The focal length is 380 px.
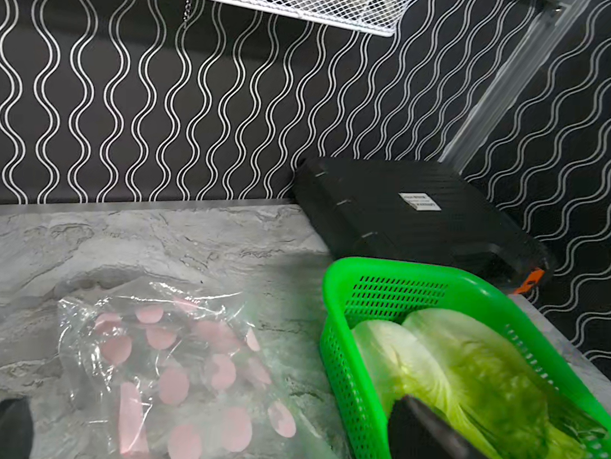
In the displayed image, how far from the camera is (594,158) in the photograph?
0.732 m

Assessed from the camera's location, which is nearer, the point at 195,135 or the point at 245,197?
the point at 195,135

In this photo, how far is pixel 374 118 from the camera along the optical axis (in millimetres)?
721

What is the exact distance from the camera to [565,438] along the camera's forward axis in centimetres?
40.1

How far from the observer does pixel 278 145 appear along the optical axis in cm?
64.3

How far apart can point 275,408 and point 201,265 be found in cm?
19.0

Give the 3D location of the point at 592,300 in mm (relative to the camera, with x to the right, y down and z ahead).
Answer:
(444, 103, 750)

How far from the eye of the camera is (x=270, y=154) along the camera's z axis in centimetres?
64.5

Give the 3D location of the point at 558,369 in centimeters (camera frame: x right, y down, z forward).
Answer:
(24.9, 13.4, 47.4)

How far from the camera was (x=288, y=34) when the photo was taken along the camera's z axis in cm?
52.3

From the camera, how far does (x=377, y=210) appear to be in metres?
0.636

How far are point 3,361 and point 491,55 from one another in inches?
33.85

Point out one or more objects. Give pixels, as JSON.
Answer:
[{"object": "clear zip-top bag", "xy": [194, 415]}]

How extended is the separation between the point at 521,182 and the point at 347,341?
0.584m

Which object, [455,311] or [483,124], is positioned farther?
[483,124]

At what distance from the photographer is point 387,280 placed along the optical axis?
50.3 centimetres

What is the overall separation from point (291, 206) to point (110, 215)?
317 mm

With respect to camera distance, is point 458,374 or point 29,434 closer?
point 29,434
